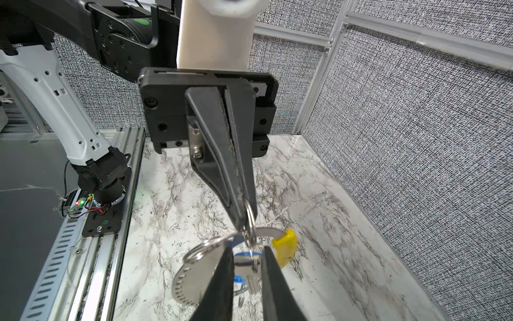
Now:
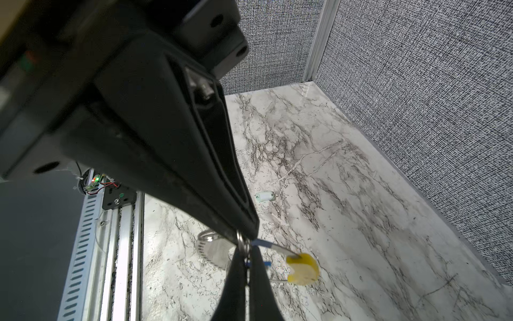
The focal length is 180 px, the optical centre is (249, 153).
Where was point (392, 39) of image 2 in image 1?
[367, 113]
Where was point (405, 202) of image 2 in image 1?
[382, 258]
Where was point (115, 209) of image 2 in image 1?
[95, 237]
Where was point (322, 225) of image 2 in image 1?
[306, 275]
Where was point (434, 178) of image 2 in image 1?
[405, 237]
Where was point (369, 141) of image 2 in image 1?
[349, 196]
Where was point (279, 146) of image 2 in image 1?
[268, 191]
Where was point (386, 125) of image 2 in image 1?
[363, 183]
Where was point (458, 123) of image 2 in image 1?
[421, 190]
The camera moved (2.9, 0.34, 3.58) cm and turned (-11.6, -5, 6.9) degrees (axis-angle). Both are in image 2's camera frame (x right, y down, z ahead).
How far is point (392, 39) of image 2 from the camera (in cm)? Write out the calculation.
Same point in image 1: (367, 113)
Lens distortion: small, but non-square pixels can throw off triangulation
Depth ≈ 51.6 cm
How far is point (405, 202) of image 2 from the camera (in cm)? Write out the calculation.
Same point in image 1: (382, 258)
Lens distortion: small, but non-square pixels can throw off triangulation
Depth ≈ 47.7 cm
